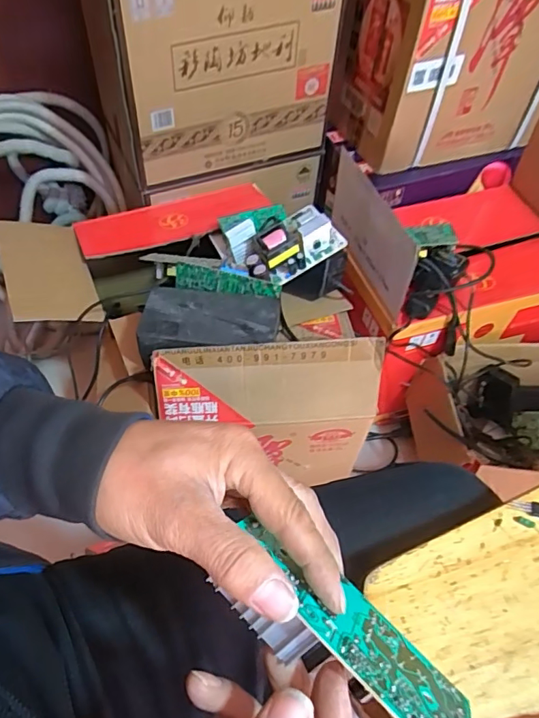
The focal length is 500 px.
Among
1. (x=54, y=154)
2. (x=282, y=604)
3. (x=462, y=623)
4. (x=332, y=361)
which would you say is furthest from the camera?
(x=54, y=154)

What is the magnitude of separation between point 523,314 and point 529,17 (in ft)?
1.434

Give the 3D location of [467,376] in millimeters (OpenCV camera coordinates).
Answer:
(358, 48, 987)

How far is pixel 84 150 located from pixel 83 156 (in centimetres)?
1.4

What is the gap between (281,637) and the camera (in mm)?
218

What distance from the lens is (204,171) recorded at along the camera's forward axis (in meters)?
1.060

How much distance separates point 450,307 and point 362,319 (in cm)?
13.9

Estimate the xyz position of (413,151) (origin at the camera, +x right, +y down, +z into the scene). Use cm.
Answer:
(24.6, -34.8, 104.0)

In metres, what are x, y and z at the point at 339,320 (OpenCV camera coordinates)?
(0.103, -0.047, 0.836)

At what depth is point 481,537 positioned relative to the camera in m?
0.336

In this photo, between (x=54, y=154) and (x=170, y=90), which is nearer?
(x=170, y=90)

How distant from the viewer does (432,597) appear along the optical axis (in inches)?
12.01

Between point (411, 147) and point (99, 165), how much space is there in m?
0.684

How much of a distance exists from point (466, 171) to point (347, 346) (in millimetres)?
577

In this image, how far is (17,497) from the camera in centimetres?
24.3

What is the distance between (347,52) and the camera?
3.486 feet

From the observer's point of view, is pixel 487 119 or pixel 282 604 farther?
pixel 487 119

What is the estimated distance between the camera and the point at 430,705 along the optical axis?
213 millimetres

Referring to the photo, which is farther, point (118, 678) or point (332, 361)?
point (332, 361)

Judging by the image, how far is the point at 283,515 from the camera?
0.731 ft

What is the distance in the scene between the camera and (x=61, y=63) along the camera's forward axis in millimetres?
1151

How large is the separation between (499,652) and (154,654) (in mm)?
230

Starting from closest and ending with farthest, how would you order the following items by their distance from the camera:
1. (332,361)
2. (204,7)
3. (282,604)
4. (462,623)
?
(282,604), (462,623), (332,361), (204,7)
